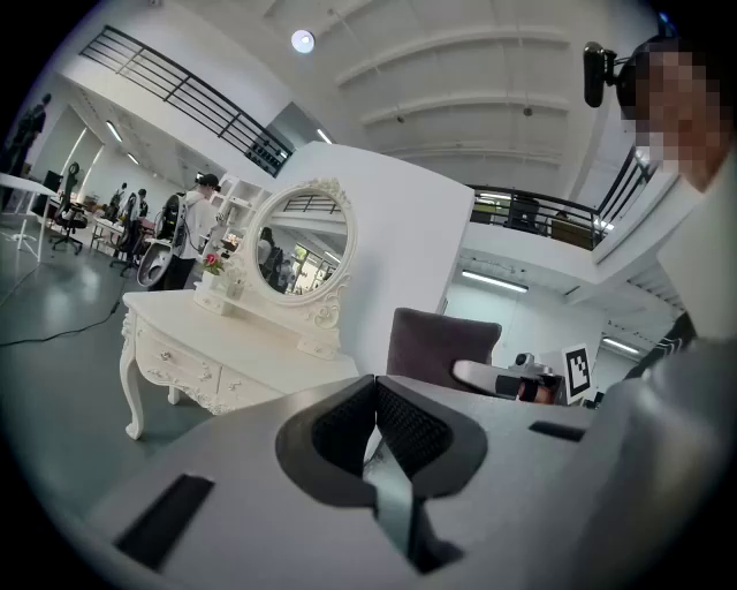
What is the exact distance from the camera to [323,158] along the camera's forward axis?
2.282 metres

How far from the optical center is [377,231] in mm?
1264

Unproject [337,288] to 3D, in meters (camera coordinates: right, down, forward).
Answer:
(-0.170, -0.013, 0.875)

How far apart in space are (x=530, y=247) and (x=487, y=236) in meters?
0.697

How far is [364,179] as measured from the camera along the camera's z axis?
157.0 centimetres

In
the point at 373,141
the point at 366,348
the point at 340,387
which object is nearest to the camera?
the point at 340,387

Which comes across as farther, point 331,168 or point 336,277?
point 331,168

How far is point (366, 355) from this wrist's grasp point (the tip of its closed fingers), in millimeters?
967

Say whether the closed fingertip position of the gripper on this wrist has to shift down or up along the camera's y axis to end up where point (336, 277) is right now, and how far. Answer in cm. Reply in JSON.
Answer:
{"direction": "up", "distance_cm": 12.5}

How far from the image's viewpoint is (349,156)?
190.8 centimetres

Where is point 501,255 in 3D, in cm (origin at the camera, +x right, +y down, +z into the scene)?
(201.0, -55.7, 229.4)

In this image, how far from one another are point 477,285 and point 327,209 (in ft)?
10.624

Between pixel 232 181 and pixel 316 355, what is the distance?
8.626 feet

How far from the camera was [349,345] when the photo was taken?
1.091 meters

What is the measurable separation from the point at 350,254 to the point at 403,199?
0.713 m

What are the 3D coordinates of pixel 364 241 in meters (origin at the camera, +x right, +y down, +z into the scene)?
(-0.053, -0.382, 1.300)

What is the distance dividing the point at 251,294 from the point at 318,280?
0.354 meters

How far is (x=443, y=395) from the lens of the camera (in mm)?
77

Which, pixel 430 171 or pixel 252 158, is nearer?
pixel 430 171

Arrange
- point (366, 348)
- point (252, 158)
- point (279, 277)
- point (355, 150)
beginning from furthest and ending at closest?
1. point (252, 158)
2. point (355, 150)
3. point (366, 348)
4. point (279, 277)

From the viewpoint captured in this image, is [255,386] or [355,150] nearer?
[255,386]

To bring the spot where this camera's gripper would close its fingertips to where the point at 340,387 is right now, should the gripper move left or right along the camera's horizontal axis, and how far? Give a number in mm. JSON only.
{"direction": "left", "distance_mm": 25}

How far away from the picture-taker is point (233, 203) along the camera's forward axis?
1791mm

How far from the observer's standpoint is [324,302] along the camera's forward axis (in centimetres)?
86.3

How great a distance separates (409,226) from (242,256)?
1027mm

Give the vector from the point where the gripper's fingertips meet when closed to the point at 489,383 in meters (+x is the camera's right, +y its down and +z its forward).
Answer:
(0.111, 0.039, 0.033)

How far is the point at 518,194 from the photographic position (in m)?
2.532
